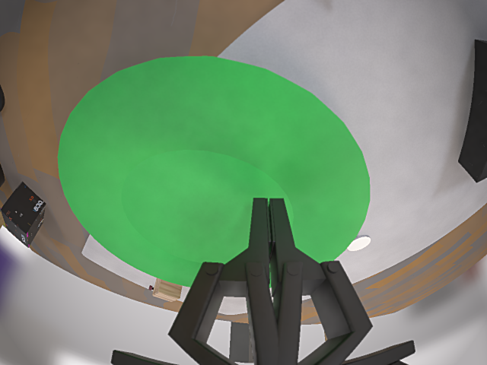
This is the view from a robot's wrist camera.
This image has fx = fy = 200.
The lateral correction needed for the coin is to the right.
Measured left/right from the fingertips, the cube seen at <167, 290> sits 0.090 metres to the left.
The image puts the box seen at <23, 214> at a depth of 0.107 metres.
Only counting the approach direction, the coin is forward of the fingertip plane by 0.011 metres.
The forward offset of the plate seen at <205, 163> from the gripper's fingertips along the approach axis is 0.010 metres.
